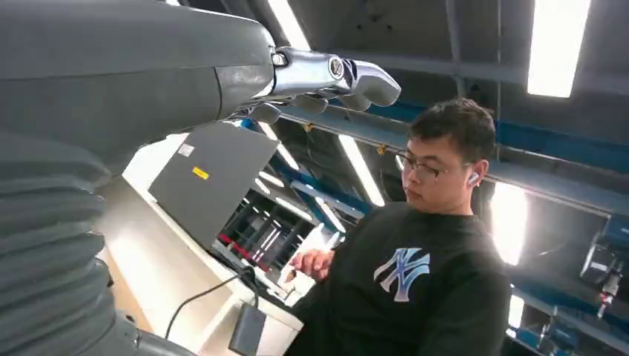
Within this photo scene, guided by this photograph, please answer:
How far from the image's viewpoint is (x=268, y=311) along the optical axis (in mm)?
540

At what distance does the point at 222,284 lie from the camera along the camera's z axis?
50.3cm
